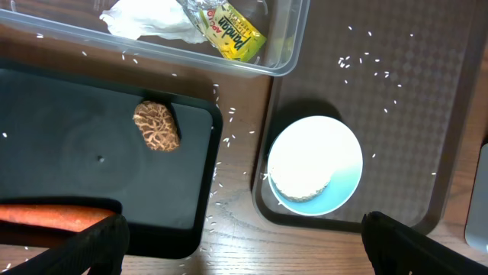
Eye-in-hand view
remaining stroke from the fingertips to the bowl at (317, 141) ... 21.5 centimeters
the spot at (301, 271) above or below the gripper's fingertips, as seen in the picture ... below
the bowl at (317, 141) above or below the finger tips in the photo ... above
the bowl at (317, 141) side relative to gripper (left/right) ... right
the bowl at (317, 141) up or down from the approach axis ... down
